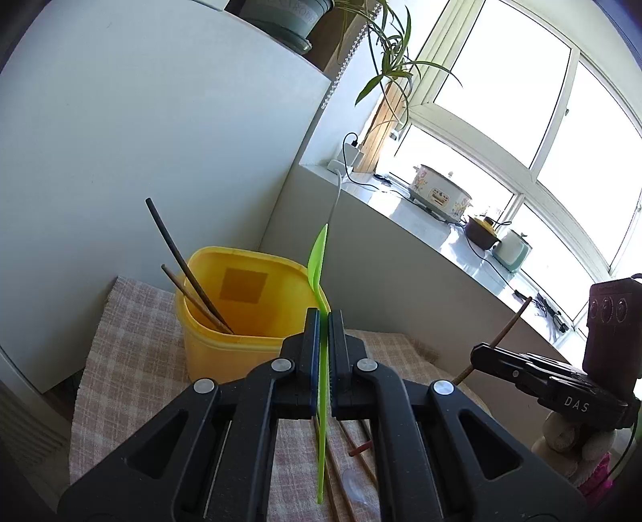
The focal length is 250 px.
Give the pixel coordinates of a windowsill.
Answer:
(441, 241)

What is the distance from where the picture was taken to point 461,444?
0.041m

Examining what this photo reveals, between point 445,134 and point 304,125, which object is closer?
point 304,125

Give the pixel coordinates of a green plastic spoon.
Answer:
(318, 257)

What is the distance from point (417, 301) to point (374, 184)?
42.6 cm

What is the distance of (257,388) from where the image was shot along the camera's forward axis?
0.065 m

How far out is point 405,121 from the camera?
3.282 ft

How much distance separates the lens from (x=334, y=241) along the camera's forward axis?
20.64 inches

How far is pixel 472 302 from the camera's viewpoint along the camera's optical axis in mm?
435

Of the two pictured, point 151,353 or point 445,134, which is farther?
point 445,134

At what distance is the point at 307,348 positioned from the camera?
0.290ft

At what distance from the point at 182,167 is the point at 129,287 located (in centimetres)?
18.1

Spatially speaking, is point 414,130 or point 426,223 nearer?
point 426,223

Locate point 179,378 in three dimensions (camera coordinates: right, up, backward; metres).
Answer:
(-0.164, -0.144, -0.227)

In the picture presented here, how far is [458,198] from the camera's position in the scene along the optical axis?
79.8 centimetres

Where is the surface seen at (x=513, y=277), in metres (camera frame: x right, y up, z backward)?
(0.766, -0.094, -0.763)

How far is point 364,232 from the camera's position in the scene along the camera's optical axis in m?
0.493

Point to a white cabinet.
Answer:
[140, 140]

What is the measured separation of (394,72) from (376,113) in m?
0.467

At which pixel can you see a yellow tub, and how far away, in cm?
[248, 321], 30.9 cm

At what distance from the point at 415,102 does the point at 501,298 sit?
0.954 metres
